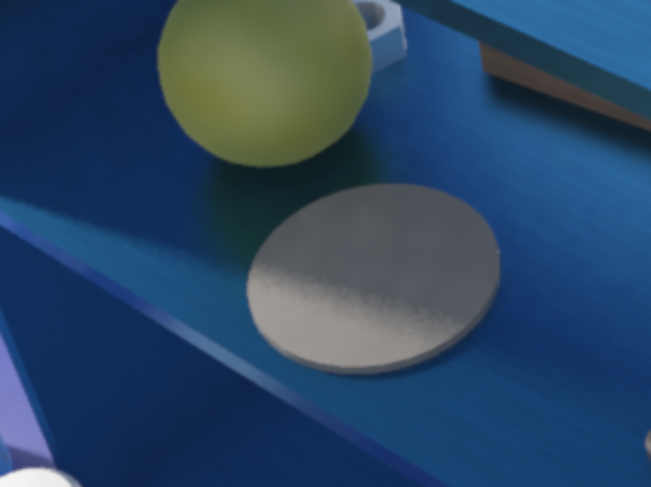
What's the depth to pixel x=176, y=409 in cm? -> Around 106.3 cm
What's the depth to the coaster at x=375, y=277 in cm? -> Around 79.9 cm
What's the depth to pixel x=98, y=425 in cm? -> Around 102.4 cm
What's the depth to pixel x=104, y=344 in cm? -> Around 100.3 cm
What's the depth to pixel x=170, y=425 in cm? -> Around 106.5 cm
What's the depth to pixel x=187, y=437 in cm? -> Around 107.6 cm
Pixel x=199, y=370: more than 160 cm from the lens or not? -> Nope
